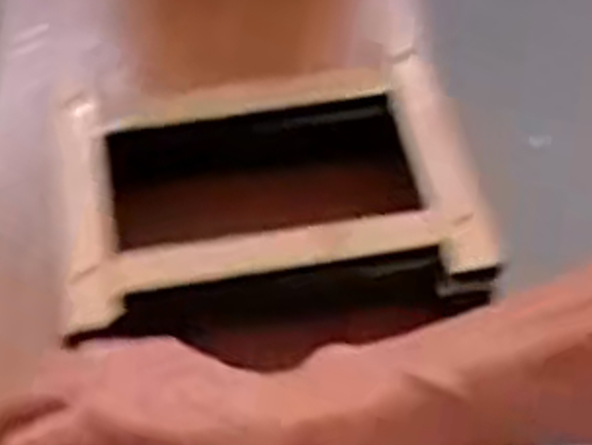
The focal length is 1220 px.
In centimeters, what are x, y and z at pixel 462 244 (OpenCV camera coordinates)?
(9.3, 1.2, 68.3)

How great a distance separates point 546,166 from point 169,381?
1.678 m

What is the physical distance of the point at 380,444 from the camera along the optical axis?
46.0 centimetres

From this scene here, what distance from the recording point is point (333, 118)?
2.473 feet

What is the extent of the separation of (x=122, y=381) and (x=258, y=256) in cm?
20.9

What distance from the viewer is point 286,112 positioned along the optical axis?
75.1 cm

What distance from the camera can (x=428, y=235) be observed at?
686 millimetres

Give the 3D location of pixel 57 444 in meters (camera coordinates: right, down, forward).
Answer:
(-0.090, 0.084, 0.461)

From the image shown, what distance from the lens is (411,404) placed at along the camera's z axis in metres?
0.456

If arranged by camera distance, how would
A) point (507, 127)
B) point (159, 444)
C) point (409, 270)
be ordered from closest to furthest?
1. point (159, 444)
2. point (409, 270)
3. point (507, 127)

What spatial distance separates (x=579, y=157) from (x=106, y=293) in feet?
4.932

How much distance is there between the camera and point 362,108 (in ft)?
2.480

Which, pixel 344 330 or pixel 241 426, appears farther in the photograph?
pixel 344 330

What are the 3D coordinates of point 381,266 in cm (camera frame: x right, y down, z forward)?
(4.8, 2.4, 68.0)

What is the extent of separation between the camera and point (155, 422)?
0.455 metres

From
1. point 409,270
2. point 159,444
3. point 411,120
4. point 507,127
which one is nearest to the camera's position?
point 159,444

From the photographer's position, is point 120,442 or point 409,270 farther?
point 409,270

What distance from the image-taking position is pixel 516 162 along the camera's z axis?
211.5 cm

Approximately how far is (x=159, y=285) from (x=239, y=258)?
0.153 ft

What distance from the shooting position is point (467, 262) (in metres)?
0.679

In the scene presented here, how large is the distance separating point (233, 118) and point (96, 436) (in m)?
0.327

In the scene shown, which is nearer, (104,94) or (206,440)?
(206,440)

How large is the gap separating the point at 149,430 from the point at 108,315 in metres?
0.206
